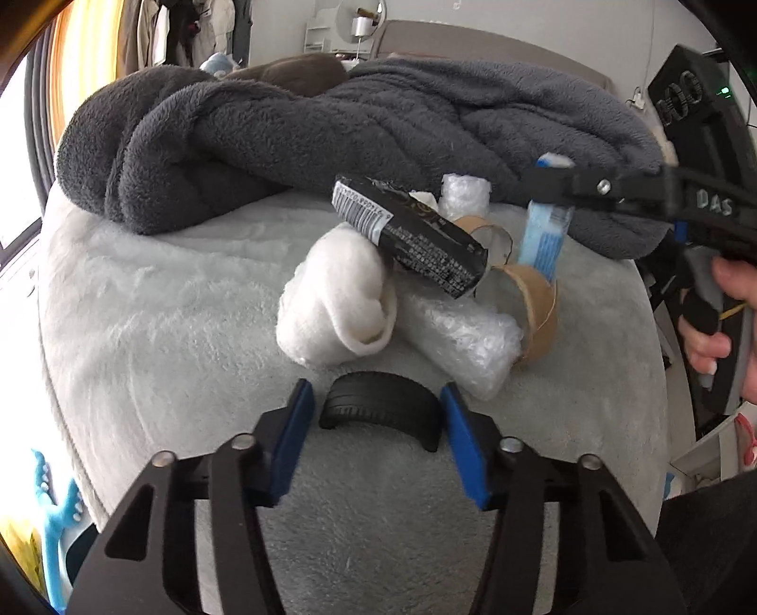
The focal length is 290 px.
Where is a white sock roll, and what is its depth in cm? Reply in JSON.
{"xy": [338, 298], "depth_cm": 9.7}
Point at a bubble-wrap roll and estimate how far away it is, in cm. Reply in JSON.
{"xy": [463, 340], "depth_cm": 11.3}
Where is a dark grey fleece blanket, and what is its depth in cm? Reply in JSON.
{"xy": [331, 137], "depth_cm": 22.2}
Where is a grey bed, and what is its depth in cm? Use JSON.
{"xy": [156, 293], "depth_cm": 14.4}
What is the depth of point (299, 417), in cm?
9.4
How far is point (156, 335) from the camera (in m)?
0.123
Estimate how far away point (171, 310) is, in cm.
13.7
